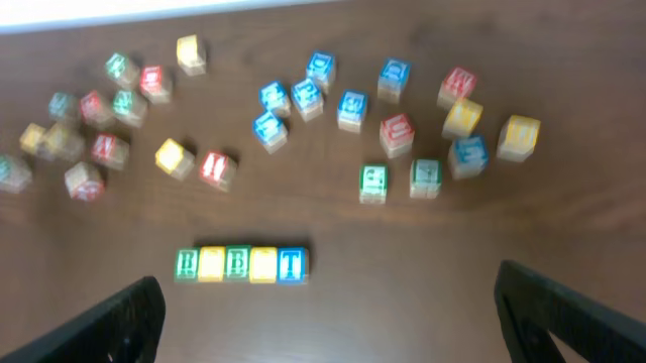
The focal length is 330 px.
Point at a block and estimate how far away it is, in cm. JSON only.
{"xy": [263, 267], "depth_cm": 35.6}
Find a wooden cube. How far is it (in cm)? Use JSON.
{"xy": [84, 180], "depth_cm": 42.6}
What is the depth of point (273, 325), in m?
0.367
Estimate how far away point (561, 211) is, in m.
0.354
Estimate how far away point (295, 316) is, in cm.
36.6
